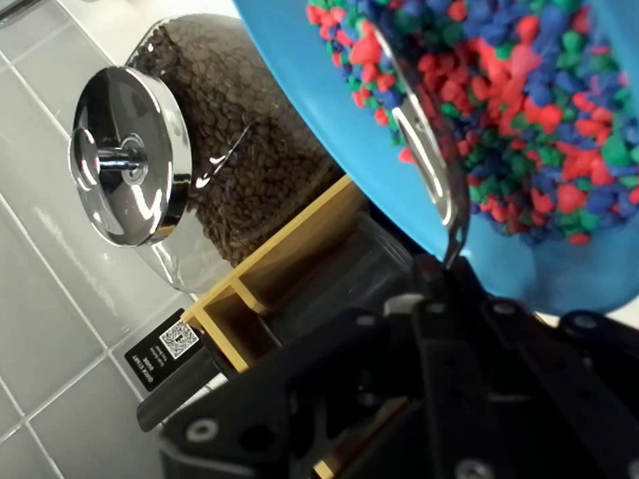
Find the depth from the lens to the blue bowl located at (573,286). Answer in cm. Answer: I'd say 14.5 cm.
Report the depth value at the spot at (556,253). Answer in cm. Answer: 16.2 cm from the camera.
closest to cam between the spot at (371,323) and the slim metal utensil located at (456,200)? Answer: The spot at (371,323) is the nearer one.
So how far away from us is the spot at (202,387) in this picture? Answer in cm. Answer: Its depth is about 39.2 cm.
